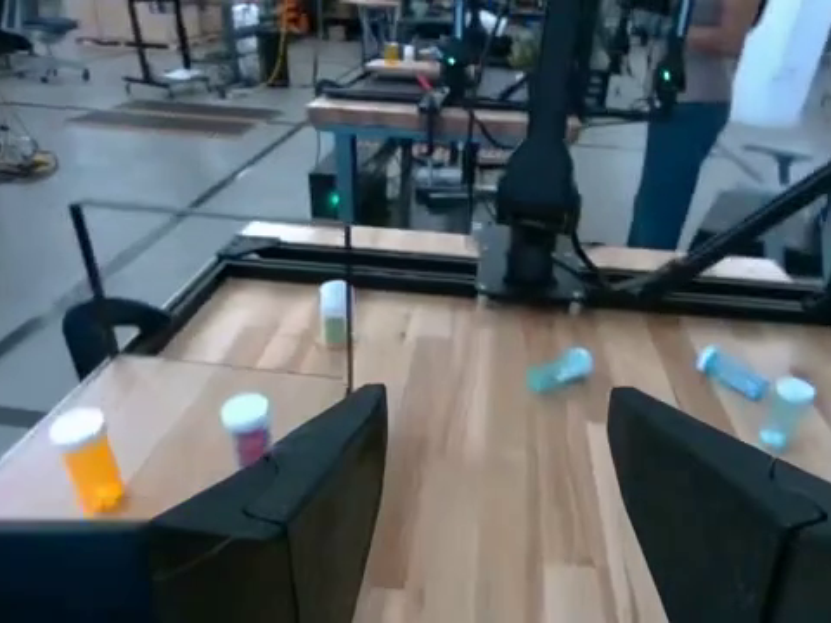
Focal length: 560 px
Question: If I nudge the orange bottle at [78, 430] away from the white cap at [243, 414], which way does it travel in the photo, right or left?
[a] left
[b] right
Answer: a

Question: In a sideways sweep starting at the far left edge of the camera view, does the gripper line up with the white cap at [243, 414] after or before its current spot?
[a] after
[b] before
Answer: b

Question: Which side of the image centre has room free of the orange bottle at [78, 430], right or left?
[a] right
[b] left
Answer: a

